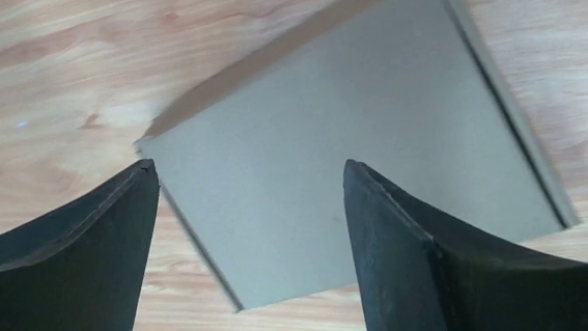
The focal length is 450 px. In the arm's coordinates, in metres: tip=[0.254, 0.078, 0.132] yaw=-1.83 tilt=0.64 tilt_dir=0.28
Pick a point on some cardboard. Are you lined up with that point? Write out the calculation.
Cardboard: at (375, 88)
Spot straight below the gripper: (303, 98)
Gap right in the image ≈ 0.035 m
Gap up in the image ≈ 0.007 m
Image right, in the arm's axes = (cos(yaw), sin(yaw)) = (cos(-1.83), sin(-1.83)) = (-0.256, -0.967)
Image up, in the arm's axes = (-sin(yaw), cos(yaw)) = (0.967, -0.256)
Move = gap right × image right + gap up × image up = 0.035 × (-0.256, -0.967) + 0.007 × (0.967, -0.256) = (-0.002, -0.036) m
Goal = tip + move = (0.254, 0.078) + (-0.002, -0.036) = (0.252, 0.042) m
Distance to move = √((-0.002)² + (-0.036)²) = 0.036 m
Lined up (within 0.02 m)? 0.036 ≥ 0.02, so no
